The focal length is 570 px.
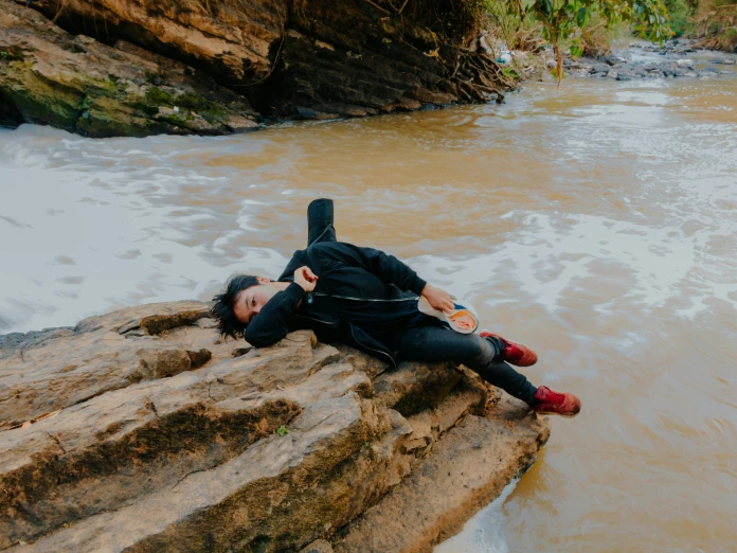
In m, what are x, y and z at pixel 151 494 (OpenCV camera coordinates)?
(-0.81, 0.82, 2.17)

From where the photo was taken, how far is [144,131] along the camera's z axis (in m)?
9.50

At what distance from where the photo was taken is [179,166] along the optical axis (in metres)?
8.24

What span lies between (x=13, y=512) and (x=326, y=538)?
3.74ft

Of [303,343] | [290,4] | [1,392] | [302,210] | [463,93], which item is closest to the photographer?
[1,392]

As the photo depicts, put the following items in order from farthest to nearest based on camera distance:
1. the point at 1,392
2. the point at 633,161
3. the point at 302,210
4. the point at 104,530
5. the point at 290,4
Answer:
the point at 290,4, the point at 633,161, the point at 302,210, the point at 1,392, the point at 104,530

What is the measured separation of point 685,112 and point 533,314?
999cm

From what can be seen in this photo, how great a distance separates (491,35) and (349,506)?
15.7 meters

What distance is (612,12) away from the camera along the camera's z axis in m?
7.77

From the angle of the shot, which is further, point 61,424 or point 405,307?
point 405,307

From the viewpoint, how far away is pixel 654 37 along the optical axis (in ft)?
25.4

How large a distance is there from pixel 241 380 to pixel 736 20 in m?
31.9

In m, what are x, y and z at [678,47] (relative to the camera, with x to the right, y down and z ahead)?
(15.73, -11.64, 28.69)

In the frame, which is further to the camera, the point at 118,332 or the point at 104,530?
the point at 118,332

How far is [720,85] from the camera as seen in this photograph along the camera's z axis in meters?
15.9

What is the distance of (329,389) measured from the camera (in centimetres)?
267

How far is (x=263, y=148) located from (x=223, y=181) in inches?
72.9

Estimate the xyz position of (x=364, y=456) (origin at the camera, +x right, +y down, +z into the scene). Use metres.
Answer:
(-0.02, 0.76, 2.43)

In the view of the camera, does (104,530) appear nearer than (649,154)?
Yes

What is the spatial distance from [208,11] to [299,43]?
1.90 m

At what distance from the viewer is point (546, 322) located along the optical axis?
4.41 metres

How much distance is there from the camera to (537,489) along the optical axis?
9.69 feet

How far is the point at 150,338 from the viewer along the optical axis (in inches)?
125
